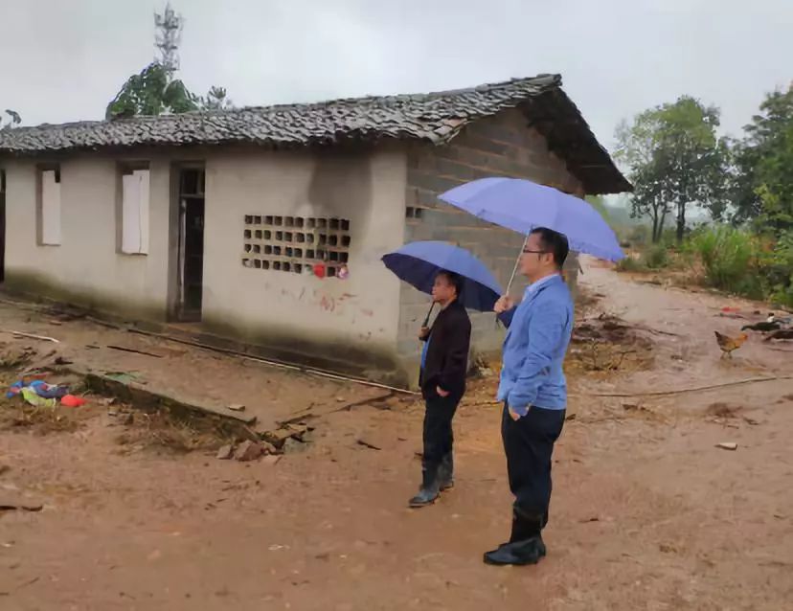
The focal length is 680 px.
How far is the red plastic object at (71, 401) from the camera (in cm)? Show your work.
Edge pixels: (60, 398), (84, 403)
Physical size ≈ 24.5 cm
Size in the image = √((84 - 60)² + (403 - 398)²) = 25 px
Distance = focal length × physical size / size in the image = 680 × 24.5 / 25 = 666.4 cm
